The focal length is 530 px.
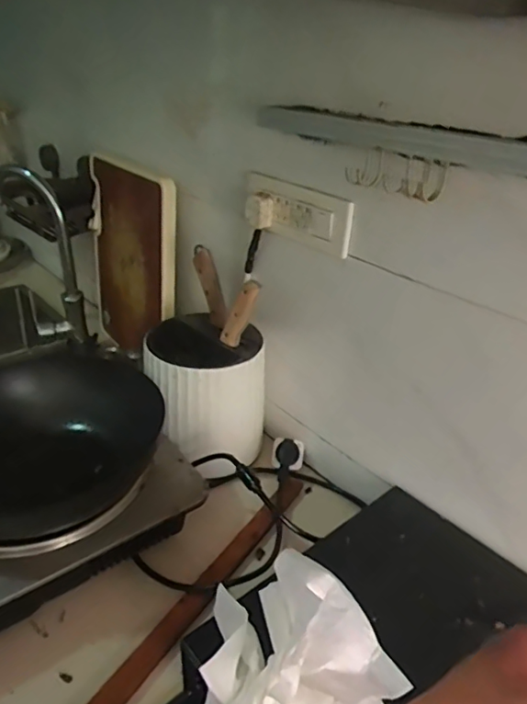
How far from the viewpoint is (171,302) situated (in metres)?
0.98

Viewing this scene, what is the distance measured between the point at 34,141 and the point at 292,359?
0.78 meters

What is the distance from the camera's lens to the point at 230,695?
435 millimetres

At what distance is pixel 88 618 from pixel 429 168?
2.060 ft

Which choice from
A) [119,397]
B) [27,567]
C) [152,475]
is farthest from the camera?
[119,397]

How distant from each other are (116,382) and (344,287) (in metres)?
0.36

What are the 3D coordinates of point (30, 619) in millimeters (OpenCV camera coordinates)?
(-269, 310, 617)

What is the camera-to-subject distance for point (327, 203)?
0.67 meters

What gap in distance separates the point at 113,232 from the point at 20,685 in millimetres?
777

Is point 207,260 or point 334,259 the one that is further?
point 207,260

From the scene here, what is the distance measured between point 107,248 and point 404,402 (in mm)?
694

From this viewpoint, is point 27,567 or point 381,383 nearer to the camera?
point 27,567

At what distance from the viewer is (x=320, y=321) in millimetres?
773

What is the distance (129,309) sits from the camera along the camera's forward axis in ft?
3.58

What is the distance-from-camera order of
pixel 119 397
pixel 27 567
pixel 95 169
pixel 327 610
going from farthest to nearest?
pixel 95 169 > pixel 119 397 > pixel 27 567 > pixel 327 610

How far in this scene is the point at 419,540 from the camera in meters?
0.64

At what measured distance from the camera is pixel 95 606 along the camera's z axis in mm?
646

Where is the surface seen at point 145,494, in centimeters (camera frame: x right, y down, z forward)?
(-14.9, 18.1, 67.5)

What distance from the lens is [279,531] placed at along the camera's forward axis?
75.5 centimetres

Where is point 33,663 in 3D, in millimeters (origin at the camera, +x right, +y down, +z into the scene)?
(-251, 339, 582)

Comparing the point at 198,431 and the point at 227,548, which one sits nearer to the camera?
the point at 227,548

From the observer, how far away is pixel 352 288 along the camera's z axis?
0.71 m

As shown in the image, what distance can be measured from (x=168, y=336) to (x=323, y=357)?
0.749ft
